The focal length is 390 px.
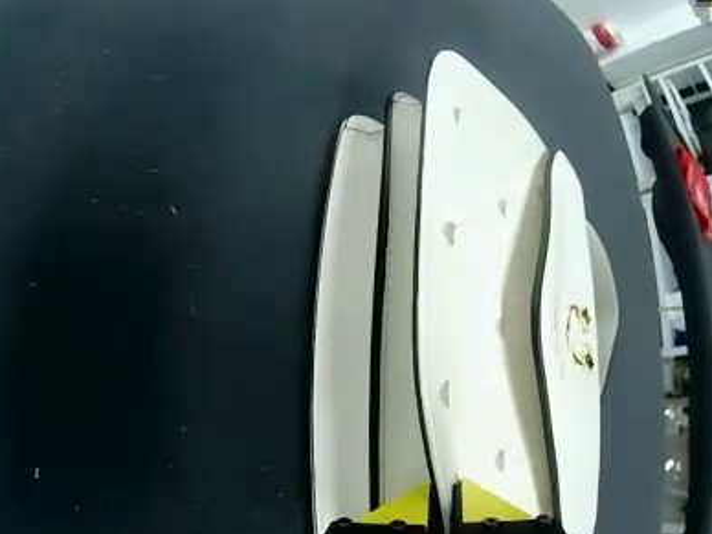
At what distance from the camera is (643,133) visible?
0.89 meters

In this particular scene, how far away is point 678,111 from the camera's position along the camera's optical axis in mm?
2277

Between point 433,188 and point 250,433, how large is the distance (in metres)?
0.10

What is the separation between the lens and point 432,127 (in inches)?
4.48

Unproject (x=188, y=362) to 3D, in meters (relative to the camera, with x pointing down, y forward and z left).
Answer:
(0.029, 0.121, 0.058)

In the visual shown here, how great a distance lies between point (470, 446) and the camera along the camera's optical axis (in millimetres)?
99

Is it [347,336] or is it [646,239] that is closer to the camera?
[347,336]

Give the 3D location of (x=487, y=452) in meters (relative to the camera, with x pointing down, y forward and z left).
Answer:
(0.056, 0.102, -0.038)

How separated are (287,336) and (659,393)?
1.371ft

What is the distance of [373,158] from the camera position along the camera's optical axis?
17.9cm

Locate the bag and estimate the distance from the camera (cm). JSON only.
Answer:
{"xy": [468, 285], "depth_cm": 11.1}

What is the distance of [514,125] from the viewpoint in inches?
5.80

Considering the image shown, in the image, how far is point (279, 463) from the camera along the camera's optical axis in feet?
0.41

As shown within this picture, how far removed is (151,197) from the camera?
0.422 ft

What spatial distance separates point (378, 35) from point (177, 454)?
0.24 metres

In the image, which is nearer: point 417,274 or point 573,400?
point 417,274

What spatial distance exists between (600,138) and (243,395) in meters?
0.46

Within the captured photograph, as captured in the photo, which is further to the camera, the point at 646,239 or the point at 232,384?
the point at 646,239
